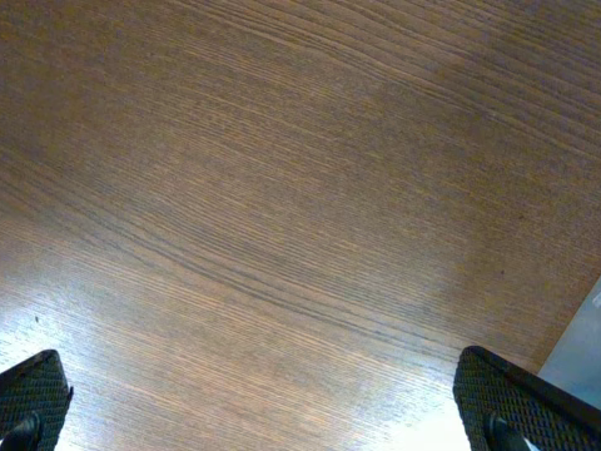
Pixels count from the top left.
1. How far from the camera would you say the surface at (579,365) is?
Approximately 29.2 cm.
2. So how far is the surface at (251,127) from the surface at (224,419)?
Approximately 21.6 cm.
3. Compute the depth of the surface at (224,419) in camera coordinates.
Approximately 30.4 cm.
4. How far is the surface at (123,216) to the surface at (522,277)?
Approximately 27.0 cm.
5. If I'm looking through this camera, how far away is the surface at (123,216)?
Approximately 26.9 cm.
6. What is the distance between the camera and the surface at (348,33)?
Approximately 24.5 cm.
7. Tell me how far into the scene the surface at (522,277) sits, measured from the camera.
Approximately 28.0 cm.
